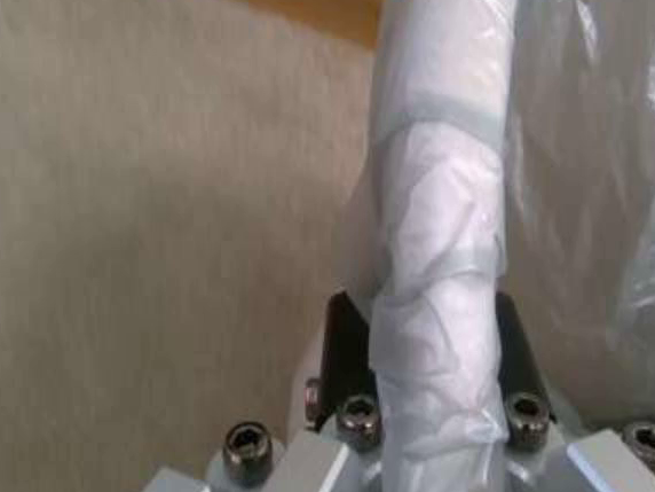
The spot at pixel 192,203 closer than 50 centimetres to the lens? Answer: Yes.
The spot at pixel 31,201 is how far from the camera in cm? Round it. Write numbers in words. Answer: Thirty-seven centimetres.
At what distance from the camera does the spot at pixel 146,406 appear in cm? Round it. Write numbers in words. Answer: Thirty-five centimetres.
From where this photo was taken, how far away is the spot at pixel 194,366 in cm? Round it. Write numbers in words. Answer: Thirty-seven centimetres.
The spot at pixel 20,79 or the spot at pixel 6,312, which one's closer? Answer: The spot at pixel 6,312.
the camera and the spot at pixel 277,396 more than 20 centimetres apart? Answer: Yes.
